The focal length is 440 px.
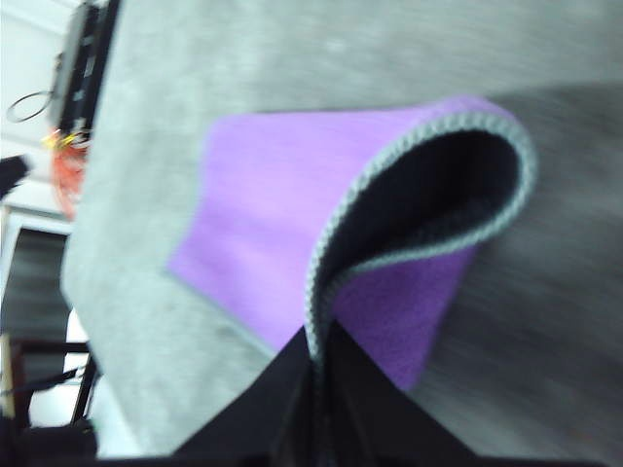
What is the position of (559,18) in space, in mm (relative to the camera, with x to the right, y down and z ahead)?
(75, -67, 138)

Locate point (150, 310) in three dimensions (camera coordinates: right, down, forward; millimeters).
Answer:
(-143, 67, 374)

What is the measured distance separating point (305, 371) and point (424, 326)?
0.213 feet

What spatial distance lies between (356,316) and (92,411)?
1.416 ft

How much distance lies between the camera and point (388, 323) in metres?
0.142

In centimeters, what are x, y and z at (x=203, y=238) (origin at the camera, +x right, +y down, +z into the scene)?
(-7.1, 0.4, 26.9)

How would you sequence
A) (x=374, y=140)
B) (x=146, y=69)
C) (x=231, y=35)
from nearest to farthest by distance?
(x=374, y=140), (x=231, y=35), (x=146, y=69)

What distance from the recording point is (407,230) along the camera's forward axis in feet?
0.413

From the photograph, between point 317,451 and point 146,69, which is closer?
point 317,451

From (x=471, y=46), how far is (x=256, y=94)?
16.2cm

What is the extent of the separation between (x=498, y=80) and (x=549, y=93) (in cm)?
2.0

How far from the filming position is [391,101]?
190mm

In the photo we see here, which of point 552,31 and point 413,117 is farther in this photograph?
point 413,117

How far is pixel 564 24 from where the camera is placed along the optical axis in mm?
137

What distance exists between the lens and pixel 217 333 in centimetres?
27.6

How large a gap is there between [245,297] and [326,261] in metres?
0.145

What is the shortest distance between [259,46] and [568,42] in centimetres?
21.3

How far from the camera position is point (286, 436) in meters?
0.071

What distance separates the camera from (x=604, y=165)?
121mm

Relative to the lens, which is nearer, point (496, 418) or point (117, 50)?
point (496, 418)

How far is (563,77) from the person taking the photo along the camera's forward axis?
134 millimetres

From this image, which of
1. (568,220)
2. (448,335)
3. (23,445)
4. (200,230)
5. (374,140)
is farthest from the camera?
(23,445)

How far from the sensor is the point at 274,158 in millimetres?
226
